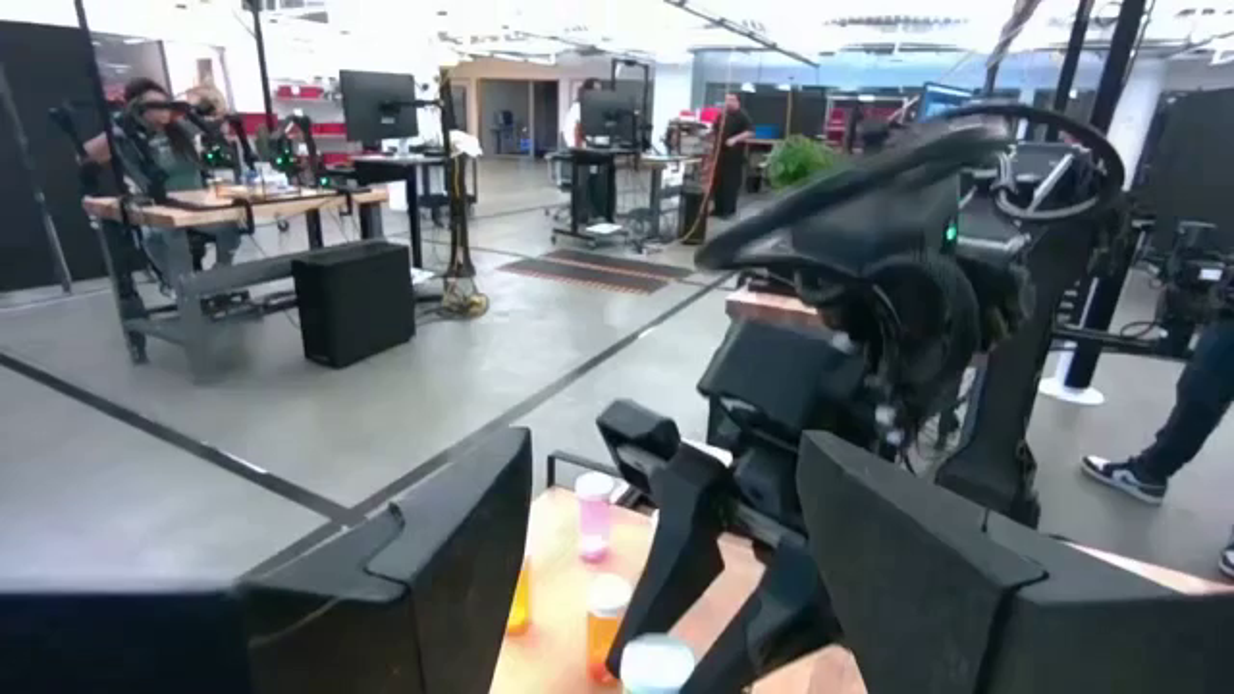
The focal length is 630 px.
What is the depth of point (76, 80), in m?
3.69
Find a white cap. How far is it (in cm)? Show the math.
Position in the image: (658, 656)
Edge pixels: (621, 664), (695, 664)
Size in the image = 695 - 621 = 74 px
Physical size ~ 2.6 cm
Distance from the camera = focal length * physical size / size in the image = 630 * 2.6 / 74 = 22.1 cm
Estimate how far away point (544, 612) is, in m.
0.41
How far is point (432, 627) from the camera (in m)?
0.06
